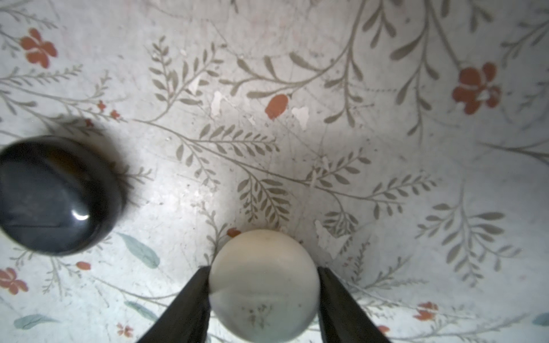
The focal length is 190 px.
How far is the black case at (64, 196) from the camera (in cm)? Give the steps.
Physical size ≈ 4.7 cm
Endpoints: (64, 137), (64, 255)
Apparent size = 255 − 137 = 118 px
Distance from the camera = focal length × physical size ÷ apparent size = 190 × 4.7 ÷ 118 = 7.6 cm
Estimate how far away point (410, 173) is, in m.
0.087
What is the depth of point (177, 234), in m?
0.100
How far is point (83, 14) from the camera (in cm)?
7.8
